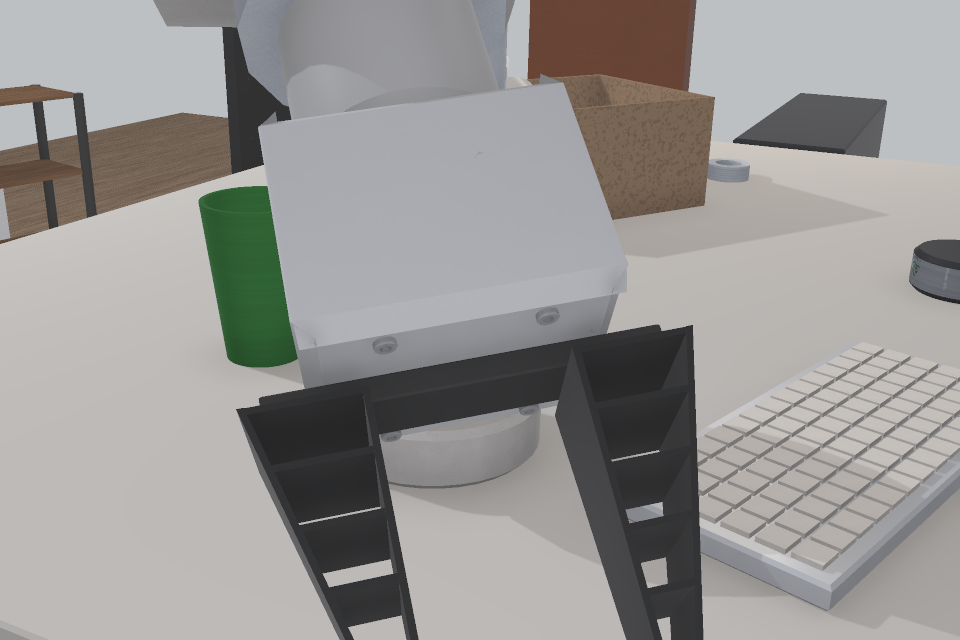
is the camera less than 30 centimetres away from the cup at (x=247, y=276)
[A] Yes [B] No
Answer: B
Would the keyboard at (x=828, y=470) be more than 40 centimetres from the camera in this shot?
[A] Yes [B] No
Answer: A
Does the surface at (x=797, y=249) fall at a range of less than 200 centimetres from the camera?
[A] Yes [B] No
Answer: A
Can you tell how far the surface at (x=185, y=499) is from the camera?
[A] 55.7 centimetres [B] 138.1 centimetres [C] 87.7 centimetres
Answer: A
Which sits further from the lens, the surface at (x=848, y=362) or the surface at (x=861, y=538)?
[A] the surface at (x=861, y=538) [B] the surface at (x=848, y=362)
Answer: B
